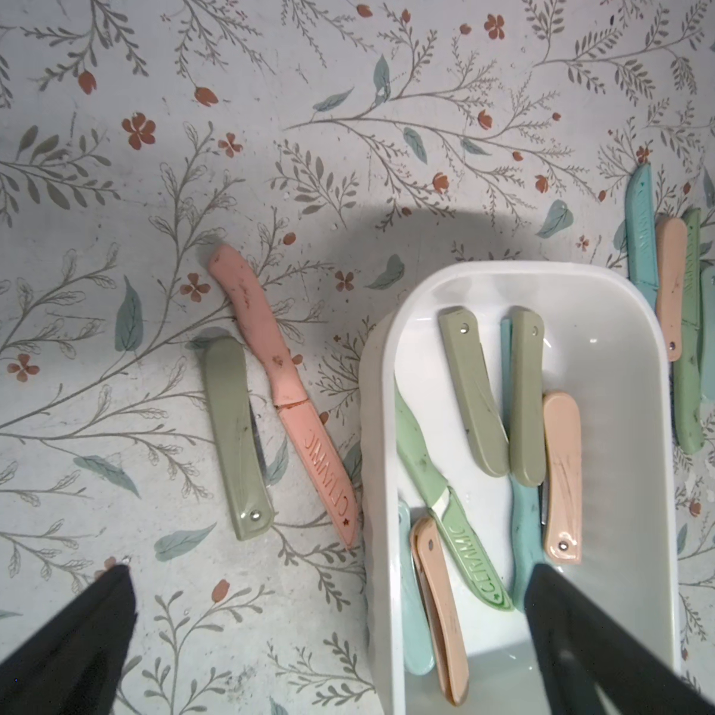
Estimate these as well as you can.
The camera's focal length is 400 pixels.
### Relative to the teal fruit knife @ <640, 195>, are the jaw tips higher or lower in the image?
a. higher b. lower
b

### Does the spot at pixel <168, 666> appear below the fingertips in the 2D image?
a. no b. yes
b

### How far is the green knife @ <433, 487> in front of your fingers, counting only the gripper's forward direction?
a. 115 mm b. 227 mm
a

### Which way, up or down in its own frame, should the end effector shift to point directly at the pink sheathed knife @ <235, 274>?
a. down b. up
b

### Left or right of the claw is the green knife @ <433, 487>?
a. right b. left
a

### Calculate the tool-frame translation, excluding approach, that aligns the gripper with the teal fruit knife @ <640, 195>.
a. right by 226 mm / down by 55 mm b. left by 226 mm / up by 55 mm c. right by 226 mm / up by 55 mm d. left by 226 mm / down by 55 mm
c

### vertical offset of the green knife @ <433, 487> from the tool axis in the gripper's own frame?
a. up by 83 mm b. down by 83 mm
b

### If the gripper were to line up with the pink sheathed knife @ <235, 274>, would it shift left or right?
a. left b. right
a

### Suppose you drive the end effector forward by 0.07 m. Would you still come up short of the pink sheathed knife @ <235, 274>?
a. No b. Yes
b

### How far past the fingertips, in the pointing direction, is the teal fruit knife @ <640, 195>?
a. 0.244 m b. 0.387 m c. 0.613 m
a

